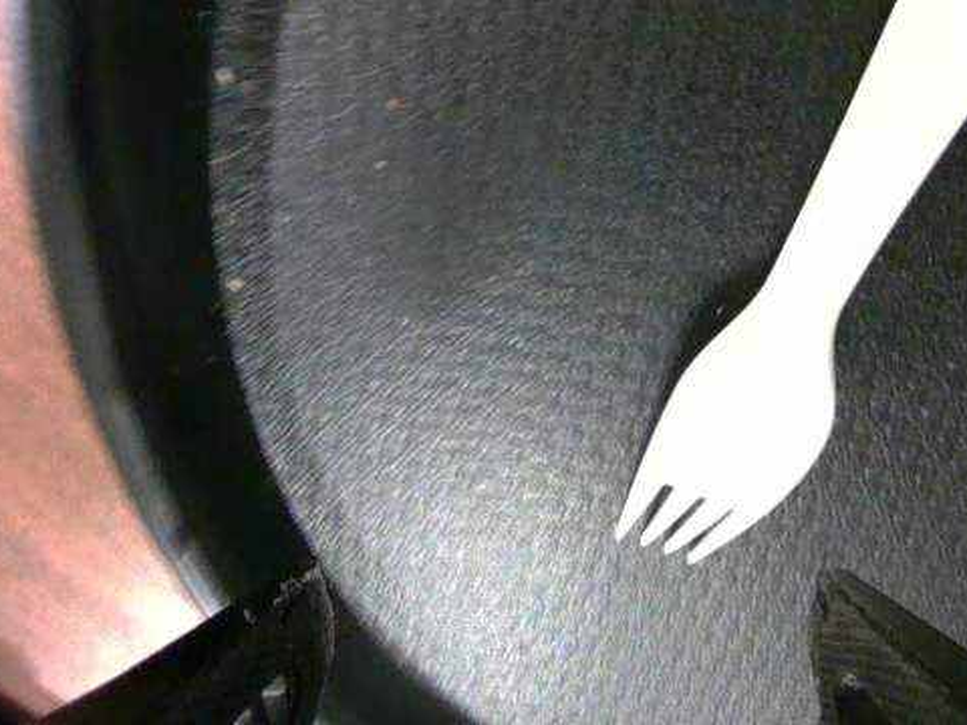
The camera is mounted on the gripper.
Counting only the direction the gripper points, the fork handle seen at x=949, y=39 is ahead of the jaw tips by 2.6 cm.
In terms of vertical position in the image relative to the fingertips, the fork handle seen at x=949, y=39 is further up.
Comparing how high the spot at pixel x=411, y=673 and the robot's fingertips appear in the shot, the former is lower.
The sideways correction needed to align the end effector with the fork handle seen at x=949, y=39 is 5.2 cm right.
